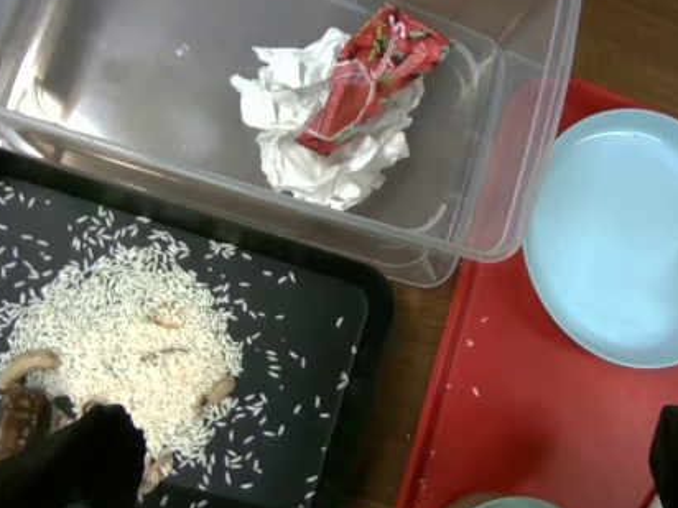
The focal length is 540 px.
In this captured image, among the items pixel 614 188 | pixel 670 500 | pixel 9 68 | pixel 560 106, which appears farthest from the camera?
pixel 614 188

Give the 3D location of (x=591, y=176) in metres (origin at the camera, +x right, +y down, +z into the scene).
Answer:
(0.185, -0.057, 0.372)

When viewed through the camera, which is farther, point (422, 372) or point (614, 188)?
point (614, 188)

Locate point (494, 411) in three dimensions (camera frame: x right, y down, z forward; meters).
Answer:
(0.104, 0.106, 0.350)

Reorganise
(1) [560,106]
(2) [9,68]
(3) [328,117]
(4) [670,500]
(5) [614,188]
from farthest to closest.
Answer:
(5) [614,188] → (2) [9,68] → (3) [328,117] → (1) [560,106] → (4) [670,500]

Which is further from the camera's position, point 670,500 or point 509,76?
point 509,76

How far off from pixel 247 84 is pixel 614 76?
10.92 inches

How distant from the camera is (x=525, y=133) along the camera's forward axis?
28.9cm

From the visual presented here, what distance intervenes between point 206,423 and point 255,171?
0.16 meters

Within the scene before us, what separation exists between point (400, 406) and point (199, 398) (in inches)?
4.89

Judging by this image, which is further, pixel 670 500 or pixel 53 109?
pixel 53 109

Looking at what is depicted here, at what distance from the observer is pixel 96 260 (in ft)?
1.11

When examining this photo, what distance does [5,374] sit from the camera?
1.066 ft

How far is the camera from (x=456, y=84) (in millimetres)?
371

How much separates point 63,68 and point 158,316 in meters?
0.17

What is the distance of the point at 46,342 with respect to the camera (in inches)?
12.99

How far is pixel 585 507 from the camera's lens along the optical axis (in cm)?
34.8

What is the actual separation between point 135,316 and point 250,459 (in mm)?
111

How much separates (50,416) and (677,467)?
33.1cm

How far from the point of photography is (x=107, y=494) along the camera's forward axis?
91 millimetres

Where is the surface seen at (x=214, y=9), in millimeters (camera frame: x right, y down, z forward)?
(-82, -163, 362)

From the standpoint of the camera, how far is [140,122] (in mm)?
350

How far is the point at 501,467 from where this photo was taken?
0.35 meters
